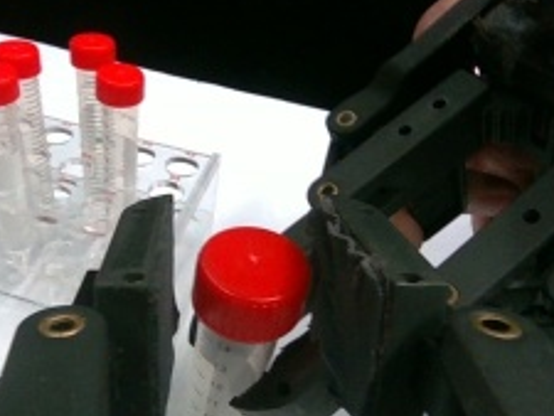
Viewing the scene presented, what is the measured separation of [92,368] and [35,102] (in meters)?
0.209

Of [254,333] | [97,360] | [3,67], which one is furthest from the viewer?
[3,67]

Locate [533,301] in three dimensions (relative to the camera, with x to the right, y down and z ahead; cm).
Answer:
(4.8, 1.8, 11.0)

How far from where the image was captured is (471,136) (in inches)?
5.63

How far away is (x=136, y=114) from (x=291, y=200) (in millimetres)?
173

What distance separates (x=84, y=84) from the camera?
24.7 cm

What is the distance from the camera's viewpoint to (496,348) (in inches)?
2.65

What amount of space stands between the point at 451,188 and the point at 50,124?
8.65 inches

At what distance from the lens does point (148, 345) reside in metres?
0.072

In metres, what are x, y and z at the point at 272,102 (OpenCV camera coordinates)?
(-0.006, -0.096, 0.491)

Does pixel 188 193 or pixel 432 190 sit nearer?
pixel 432 190

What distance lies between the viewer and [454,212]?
0.163 meters

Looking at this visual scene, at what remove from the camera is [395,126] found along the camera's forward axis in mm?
138

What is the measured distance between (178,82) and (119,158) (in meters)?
0.263

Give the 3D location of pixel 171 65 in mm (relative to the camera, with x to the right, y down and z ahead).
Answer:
(-218, -291, 1077)

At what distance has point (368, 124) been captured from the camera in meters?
0.141

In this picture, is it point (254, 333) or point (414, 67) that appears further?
point (414, 67)

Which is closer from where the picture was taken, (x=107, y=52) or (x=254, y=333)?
(x=254, y=333)

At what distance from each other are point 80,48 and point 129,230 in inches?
7.15

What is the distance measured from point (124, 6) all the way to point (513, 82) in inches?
41.47

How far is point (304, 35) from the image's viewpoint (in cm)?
91.8

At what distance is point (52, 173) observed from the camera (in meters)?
0.255

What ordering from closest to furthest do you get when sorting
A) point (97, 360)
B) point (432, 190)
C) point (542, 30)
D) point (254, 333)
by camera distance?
point (97, 360) → point (254, 333) → point (542, 30) → point (432, 190)
